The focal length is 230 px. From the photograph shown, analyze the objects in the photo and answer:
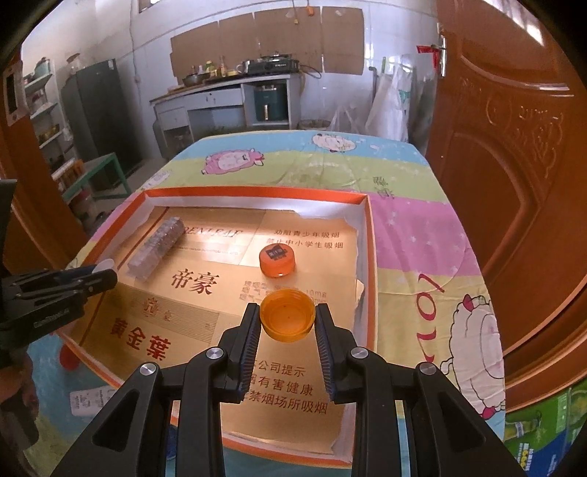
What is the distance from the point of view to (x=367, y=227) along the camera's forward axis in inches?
7.69

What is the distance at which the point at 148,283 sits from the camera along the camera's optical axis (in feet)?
0.62

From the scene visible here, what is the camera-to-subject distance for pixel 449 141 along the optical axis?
0.58 meters

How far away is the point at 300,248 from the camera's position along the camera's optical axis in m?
0.21

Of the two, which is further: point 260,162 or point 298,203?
point 260,162

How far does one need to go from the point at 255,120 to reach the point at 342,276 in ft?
5.46

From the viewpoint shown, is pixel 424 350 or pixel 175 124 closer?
pixel 424 350

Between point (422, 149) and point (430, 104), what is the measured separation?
0.31 metres

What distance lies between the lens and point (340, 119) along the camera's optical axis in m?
1.03

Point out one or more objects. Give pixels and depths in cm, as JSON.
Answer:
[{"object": "orange cap", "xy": [287, 320], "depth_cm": 11.2}]

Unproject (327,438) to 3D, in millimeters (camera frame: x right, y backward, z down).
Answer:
(23, -104, 117)

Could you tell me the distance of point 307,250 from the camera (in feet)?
0.67

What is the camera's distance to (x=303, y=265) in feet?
0.63

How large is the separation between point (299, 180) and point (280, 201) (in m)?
0.08

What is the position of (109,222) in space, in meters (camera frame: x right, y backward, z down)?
(-0.289, -0.278, -0.047)

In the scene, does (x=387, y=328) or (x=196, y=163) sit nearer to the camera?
(x=387, y=328)

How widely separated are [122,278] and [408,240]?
31.0 centimetres

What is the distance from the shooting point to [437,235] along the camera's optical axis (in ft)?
0.72
